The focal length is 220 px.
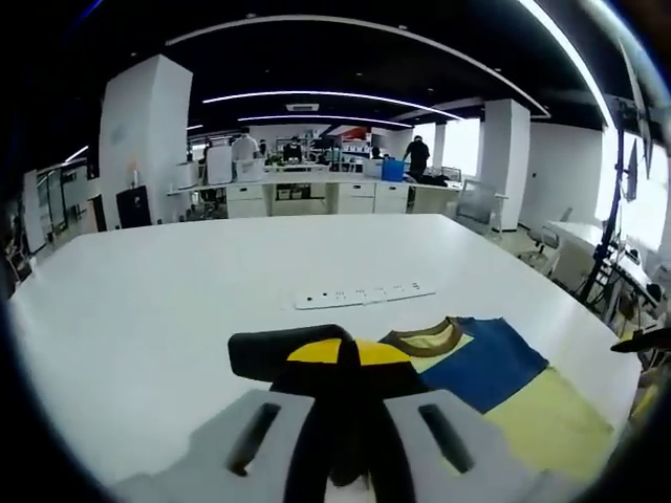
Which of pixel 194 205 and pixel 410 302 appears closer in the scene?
pixel 410 302

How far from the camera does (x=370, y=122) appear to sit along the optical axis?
5761 millimetres

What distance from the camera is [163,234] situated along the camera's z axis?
0.679 metres

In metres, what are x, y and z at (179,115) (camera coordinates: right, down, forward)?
(-2.212, -1.739, 1.936)

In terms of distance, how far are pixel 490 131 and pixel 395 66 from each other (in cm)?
231.3

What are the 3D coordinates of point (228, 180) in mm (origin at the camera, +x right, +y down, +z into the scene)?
(-1201, -668, 1972)

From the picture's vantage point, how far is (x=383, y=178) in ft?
8.494

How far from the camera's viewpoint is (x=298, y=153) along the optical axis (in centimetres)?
540.2

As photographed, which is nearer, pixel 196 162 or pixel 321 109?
pixel 196 162

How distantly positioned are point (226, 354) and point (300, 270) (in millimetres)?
277

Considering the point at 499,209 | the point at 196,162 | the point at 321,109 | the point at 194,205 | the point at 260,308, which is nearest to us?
the point at 260,308

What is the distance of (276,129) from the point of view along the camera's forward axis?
5587 mm

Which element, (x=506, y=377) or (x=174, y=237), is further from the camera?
(x=174, y=237)

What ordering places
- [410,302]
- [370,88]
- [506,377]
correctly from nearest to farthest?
[506,377]
[410,302]
[370,88]

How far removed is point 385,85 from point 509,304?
5031mm

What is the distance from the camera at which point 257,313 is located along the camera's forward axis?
14.36 inches

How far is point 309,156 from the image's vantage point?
18.550 feet

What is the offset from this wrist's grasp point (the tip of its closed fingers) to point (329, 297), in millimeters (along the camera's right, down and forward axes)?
(-28, 50, 302)

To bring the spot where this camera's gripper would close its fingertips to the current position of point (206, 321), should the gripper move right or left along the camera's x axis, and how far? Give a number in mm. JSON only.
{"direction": "left", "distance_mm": 249}

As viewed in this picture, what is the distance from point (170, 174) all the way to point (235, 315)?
8.759ft

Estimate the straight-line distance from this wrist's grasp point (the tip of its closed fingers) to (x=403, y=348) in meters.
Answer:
0.225

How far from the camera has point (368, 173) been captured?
113.08 inches

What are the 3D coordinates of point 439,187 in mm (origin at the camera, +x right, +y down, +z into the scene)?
(1176, -735, 2519)

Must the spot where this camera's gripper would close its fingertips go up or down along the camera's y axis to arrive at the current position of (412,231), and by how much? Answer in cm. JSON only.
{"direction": "up", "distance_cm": 10.7}

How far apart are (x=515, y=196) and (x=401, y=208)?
117.91 inches

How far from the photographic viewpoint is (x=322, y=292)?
0.439 meters

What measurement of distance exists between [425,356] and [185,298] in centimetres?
46.9
